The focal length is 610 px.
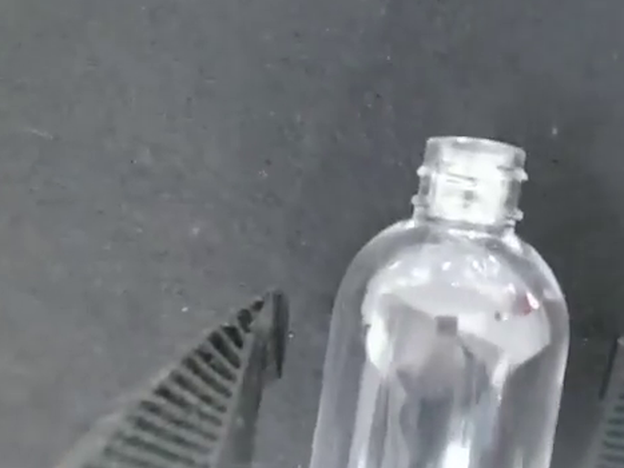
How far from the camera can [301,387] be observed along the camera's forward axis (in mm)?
142

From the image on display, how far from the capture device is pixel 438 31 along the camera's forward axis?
128 mm

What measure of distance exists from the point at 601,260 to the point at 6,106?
14.3cm

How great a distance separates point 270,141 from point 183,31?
32 mm

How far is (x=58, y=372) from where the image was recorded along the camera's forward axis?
15.5 cm

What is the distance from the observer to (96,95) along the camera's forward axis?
148 millimetres

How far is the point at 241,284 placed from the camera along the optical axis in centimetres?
14.3

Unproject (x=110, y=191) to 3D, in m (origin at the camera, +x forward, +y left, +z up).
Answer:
(0.149, 0.048, 0.010)

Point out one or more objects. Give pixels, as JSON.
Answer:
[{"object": "uncapped clear bottle", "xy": [450, 381]}]

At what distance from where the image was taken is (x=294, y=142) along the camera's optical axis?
0.137 metres

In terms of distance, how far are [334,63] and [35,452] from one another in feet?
0.399

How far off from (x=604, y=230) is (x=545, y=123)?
0.025 m

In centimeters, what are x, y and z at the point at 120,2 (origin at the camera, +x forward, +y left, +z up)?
(14.4, 4.4, 5.4)

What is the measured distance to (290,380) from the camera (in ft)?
0.468

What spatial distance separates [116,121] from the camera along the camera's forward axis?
14.7 cm
